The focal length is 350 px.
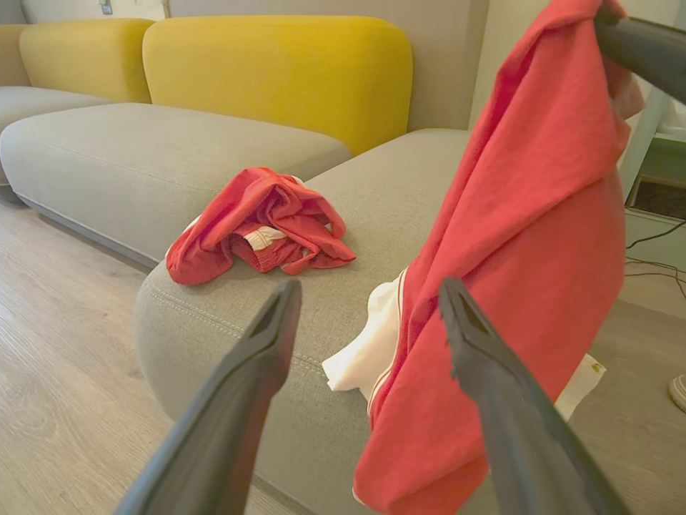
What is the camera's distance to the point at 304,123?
1.21m

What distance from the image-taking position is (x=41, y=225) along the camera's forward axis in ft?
4.41

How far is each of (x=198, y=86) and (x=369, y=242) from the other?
1308 millimetres

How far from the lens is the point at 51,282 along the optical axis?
3.451 feet

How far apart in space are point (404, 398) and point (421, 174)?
1.919 ft

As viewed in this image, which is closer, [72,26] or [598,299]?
[598,299]

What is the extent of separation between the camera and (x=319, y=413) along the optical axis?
349mm

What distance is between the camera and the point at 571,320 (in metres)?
0.17

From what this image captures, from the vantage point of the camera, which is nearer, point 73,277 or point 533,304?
point 533,304

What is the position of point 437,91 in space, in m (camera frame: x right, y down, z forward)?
(0.334, -0.591, 1.195)

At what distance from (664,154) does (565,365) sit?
129.5 centimetres

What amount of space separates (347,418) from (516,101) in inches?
11.71

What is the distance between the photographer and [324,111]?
1147mm

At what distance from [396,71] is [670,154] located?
0.93 m

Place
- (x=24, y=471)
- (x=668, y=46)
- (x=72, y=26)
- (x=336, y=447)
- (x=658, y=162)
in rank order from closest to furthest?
1. (x=668, y=46)
2. (x=336, y=447)
3. (x=24, y=471)
4. (x=658, y=162)
5. (x=72, y=26)

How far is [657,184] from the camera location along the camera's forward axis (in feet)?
3.39

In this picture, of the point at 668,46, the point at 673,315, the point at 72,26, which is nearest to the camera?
the point at 668,46

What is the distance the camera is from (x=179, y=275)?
1.425 ft

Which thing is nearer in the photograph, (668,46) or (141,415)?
(668,46)

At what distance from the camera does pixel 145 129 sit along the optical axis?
1060 millimetres

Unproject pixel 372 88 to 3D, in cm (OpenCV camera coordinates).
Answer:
(9.1, -53.0, 106.9)

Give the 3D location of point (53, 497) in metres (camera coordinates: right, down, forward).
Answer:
(-0.454, 0.377, 0.574)

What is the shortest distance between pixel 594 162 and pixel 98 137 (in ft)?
3.99
